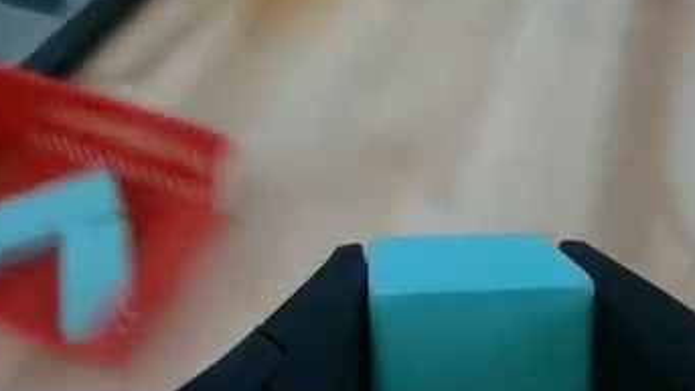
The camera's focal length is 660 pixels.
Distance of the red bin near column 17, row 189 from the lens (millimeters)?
358 mm

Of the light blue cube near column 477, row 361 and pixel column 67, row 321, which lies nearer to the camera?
the light blue cube near column 477, row 361

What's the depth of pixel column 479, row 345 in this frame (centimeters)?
8.3 cm

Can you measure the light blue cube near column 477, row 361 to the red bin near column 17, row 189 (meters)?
0.334 m

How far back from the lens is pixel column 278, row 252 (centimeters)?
33.0 cm

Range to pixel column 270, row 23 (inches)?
17.2 in

